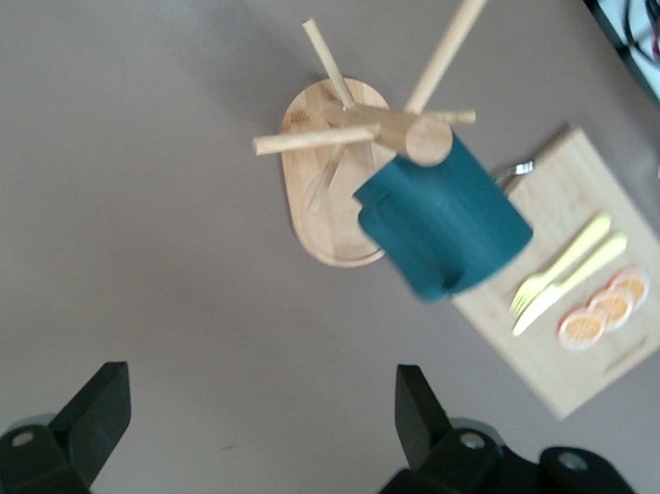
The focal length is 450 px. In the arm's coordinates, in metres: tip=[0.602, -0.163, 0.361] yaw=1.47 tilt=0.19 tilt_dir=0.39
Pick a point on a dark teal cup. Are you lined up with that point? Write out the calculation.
Dark teal cup: at (441, 219)
Where the gripper would land: (252, 194)
Offset right in the picture ≈ 0.110 m
Offset up in the picture ≈ 0.032 m (as if seen from straight overhead; perspective puts the point's pixel below the landing spot)
Picture right, in the arm's axes = (cos(yaw), sin(yaw)) = (cos(1.47), sin(1.47)) = (0.101, 0.995)
Picture up, in the arm's axes = (-sin(yaw), cos(yaw)) = (-0.995, 0.101)
Move = offset right × picture right + offset up × picture up = 0.110 × (0.101, 0.995) + 0.032 × (-0.995, 0.101) = (-0.021, 0.113) m
Goal = tip + move = (0.602, -0.163) + (-0.021, 0.113) = (0.581, -0.050) m
Distance to move = √((-0.021)² + 0.113²) = 0.115 m
Lined up (within 0.02 m)? 0.115 ≥ 0.02, so no
